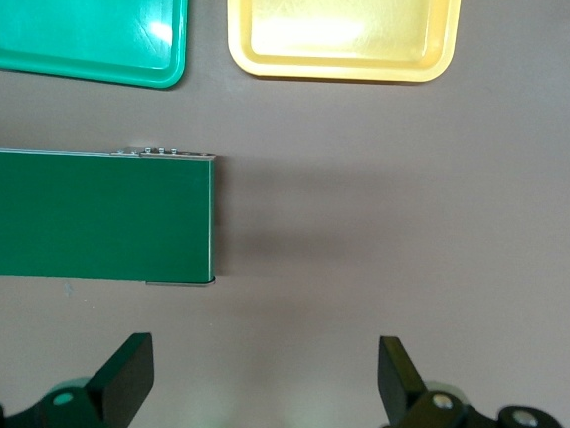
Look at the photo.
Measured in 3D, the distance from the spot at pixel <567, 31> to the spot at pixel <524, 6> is 0.065 m.
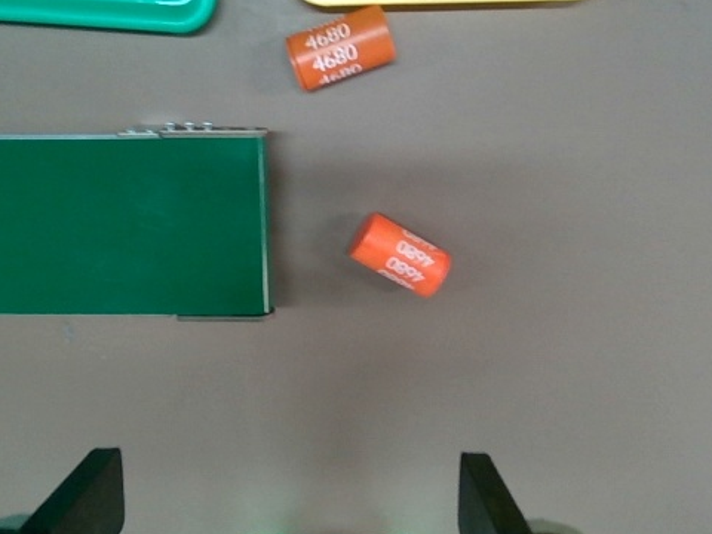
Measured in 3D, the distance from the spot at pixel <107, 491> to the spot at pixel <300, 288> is 0.415 m.
